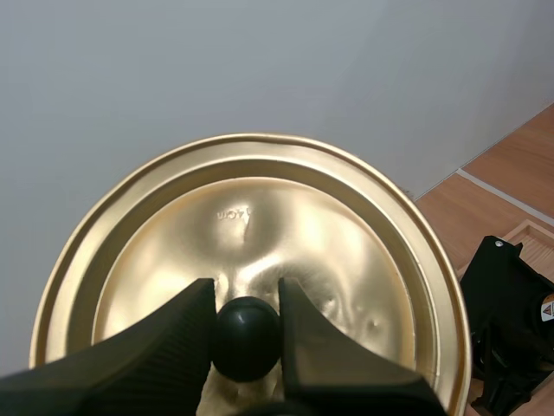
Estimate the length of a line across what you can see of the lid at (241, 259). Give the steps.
Real span ≈ 15.5 cm
Edge pixels: (69, 240), (457, 285)
Span in pixels = sqrt((457 - 69)^2 + (285 - 240)^2) = 391 px
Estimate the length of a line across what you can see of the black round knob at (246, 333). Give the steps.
Real span ≈ 2.7 cm
Edge pixels: (246, 296), (246, 381)
Span in pixels = 381 - 296 = 85 px
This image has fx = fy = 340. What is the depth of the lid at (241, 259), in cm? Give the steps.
Distance = focal length * real span / span in pixels = 340 * 15.5 / 391 = 13.5 cm
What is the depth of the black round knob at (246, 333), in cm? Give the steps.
Distance = focal length * real span / span in pixels = 340 * 2.7 / 85 = 10.8 cm
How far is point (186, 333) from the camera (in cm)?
9.1
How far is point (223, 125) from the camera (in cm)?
33.6
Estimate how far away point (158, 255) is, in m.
0.144
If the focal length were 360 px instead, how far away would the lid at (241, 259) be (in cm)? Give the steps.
Distance = focal length * real span / span in pixels = 360 * 15.5 / 391 = 14.3 cm
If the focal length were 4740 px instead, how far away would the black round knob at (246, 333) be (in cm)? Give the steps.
Distance = focal length * real span / span in pixels = 4740 * 2.7 / 85 = 150.6 cm
